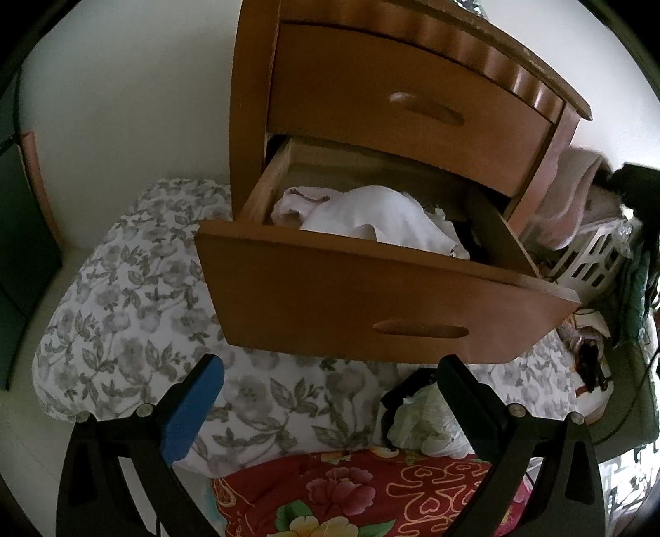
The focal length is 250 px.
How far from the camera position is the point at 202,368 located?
0.094m

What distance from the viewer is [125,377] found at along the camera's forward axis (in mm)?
286

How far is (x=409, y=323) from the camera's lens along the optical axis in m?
0.208

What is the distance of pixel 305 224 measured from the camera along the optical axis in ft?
0.811

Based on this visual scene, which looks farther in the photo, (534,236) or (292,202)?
(534,236)

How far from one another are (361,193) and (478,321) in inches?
7.24

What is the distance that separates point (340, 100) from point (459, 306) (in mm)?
253

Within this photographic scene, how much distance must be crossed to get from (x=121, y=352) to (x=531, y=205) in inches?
28.44

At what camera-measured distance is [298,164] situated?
401 millimetres

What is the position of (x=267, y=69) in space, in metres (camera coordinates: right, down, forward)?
(-0.068, -0.238, 0.200)

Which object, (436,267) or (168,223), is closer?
(436,267)

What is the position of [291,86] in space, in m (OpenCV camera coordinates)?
(-0.044, -0.225, 0.223)

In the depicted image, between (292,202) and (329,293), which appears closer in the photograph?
(329,293)

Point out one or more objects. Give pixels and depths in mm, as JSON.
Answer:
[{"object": "curved orange-brown wooden nightstand", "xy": [413, 103], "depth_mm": 231}, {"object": "grey floral bedspread", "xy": [136, 297], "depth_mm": 381}, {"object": "red flowered quilt", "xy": [351, 496], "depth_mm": 161}]

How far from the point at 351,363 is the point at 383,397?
0.274 feet

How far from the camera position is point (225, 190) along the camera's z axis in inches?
25.30

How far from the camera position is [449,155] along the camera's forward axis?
27.6cm

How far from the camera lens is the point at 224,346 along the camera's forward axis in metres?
0.366
